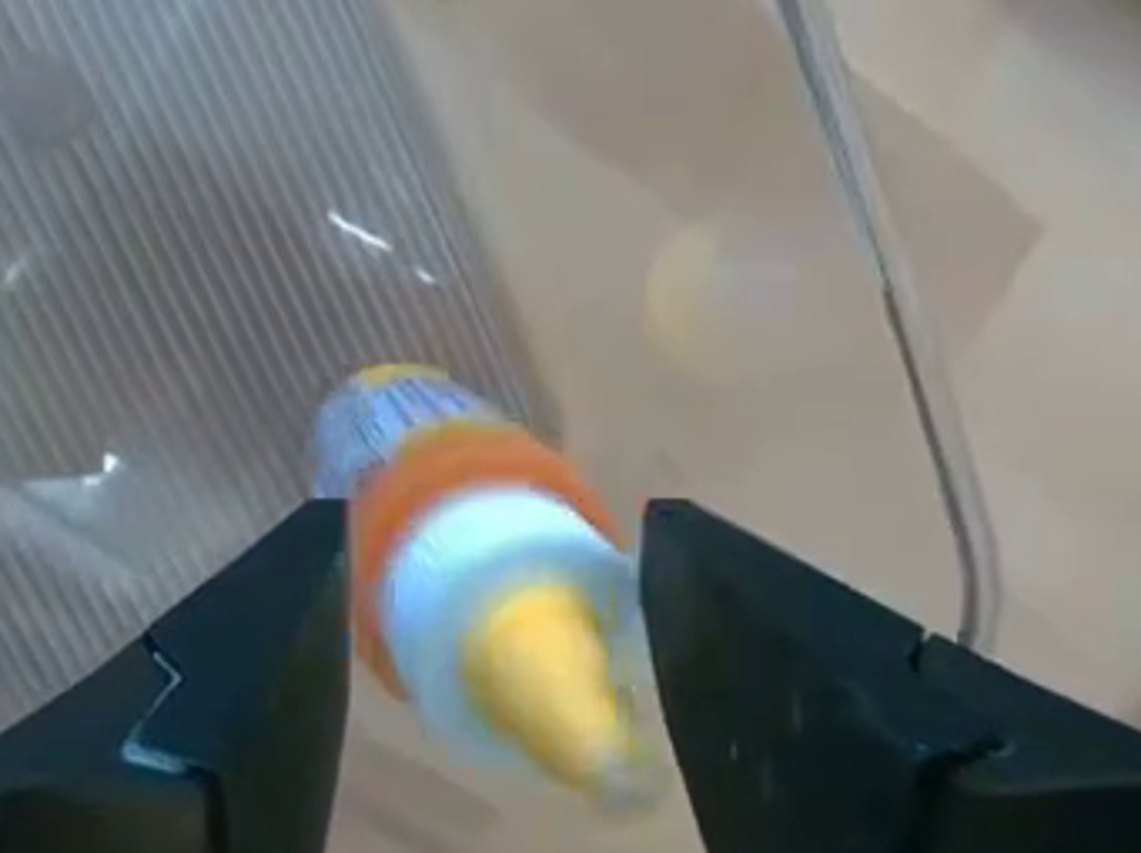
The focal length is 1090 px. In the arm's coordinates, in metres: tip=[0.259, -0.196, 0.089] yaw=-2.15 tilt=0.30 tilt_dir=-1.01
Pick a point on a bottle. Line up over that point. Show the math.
Bottle: pixel (473, 563)
Going straight down, the gripper lands at: (524, 559)
Gap right in the image ≈ -0.005 m
Gap up in the image ≈ 0.000 m
Image right, in the arm's axes = (cos(yaw), sin(yaw)) = (cos(-2.15), sin(-2.15)) = (-0.547, -0.837)
Image up, in the arm's axes = (-sin(yaw), cos(yaw)) = (0.837, -0.547)
Move = gap right × image right + gap up × image up = -0.005 × (-0.547, -0.837) + 0.000 × (0.837, -0.547) = (0.003, 0.004) m
Goal = tip + move = (0.259, -0.196) + (0.003, 0.004) = (0.262, -0.192) m
Distance to move = √(0.003² + 0.004²) = 0.005 m
Lined up before the move (within 0.02 m)? 0.005 < 0.02, so yes
